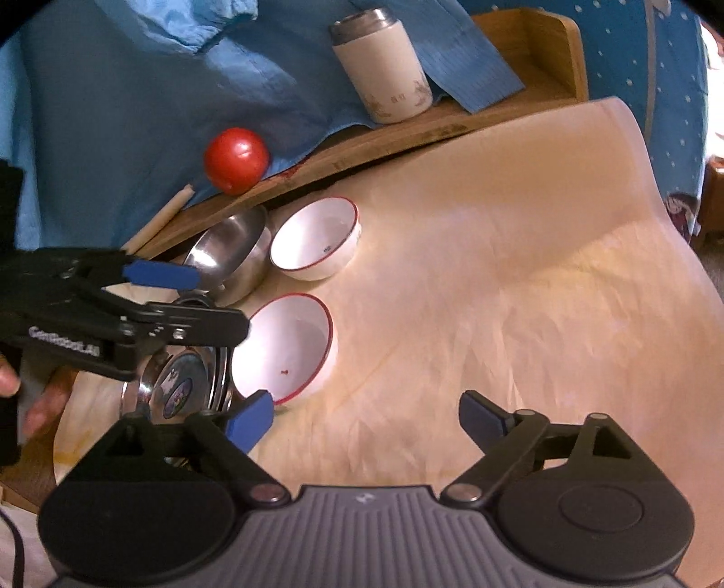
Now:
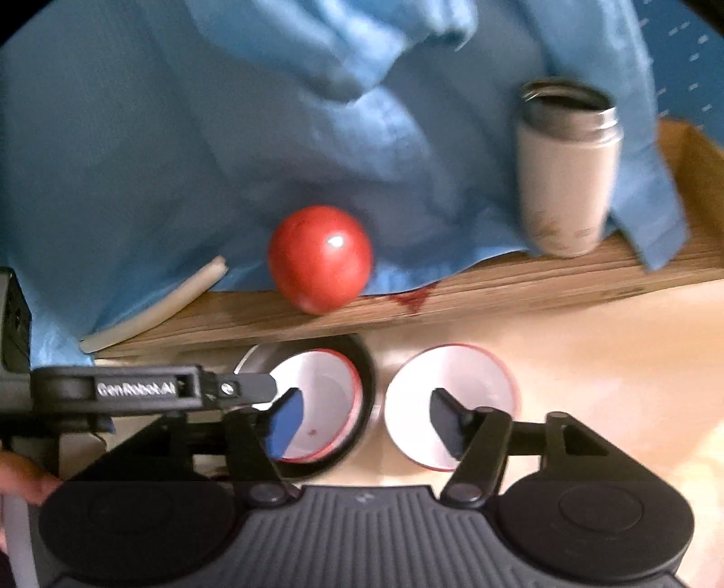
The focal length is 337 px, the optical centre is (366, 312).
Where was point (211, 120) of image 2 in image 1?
[163, 93]
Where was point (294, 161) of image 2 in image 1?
[214, 106]
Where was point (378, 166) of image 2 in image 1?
[263, 97]
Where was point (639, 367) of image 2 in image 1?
[482, 193]
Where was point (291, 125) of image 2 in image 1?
[205, 86]
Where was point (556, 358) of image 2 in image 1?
[408, 199]
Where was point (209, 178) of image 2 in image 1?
[173, 130]
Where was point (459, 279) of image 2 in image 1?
[322, 153]
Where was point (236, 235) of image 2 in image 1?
[197, 166]
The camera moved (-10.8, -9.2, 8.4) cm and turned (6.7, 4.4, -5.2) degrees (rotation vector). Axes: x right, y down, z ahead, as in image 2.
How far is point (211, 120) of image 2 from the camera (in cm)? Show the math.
In image 1: (163, 93)
Lens distortion: too large to triangulate
Depth ≈ 15.8 cm
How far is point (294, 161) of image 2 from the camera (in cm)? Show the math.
In image 1: (214, 106)
Lens distortion: too large to triangulate
Depth ≈ 18.5 cm
